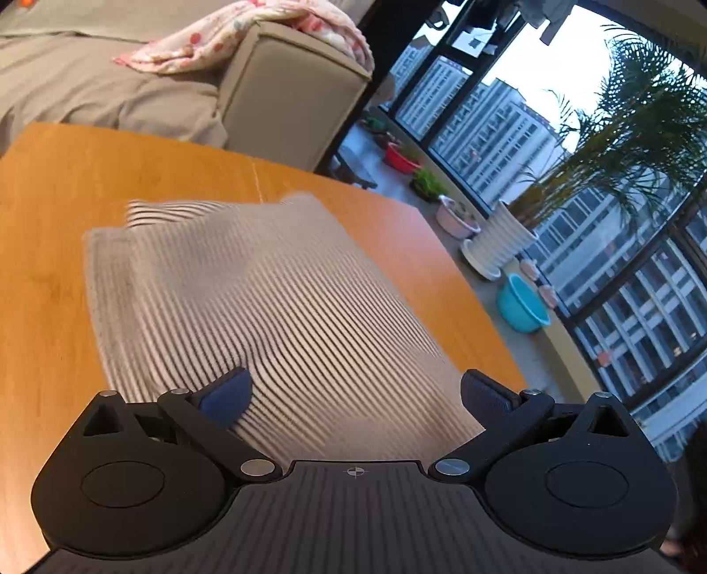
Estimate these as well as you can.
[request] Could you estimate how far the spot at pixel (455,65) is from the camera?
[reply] Roughly 2.43m.
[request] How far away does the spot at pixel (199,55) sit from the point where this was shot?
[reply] Roughly 0.52m.
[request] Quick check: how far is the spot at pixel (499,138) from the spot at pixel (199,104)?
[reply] Roughly 2.42m.
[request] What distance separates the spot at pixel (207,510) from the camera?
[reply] Roughly 0.05m.
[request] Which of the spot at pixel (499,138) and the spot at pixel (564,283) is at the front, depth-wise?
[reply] The spot at pixel (564,283).
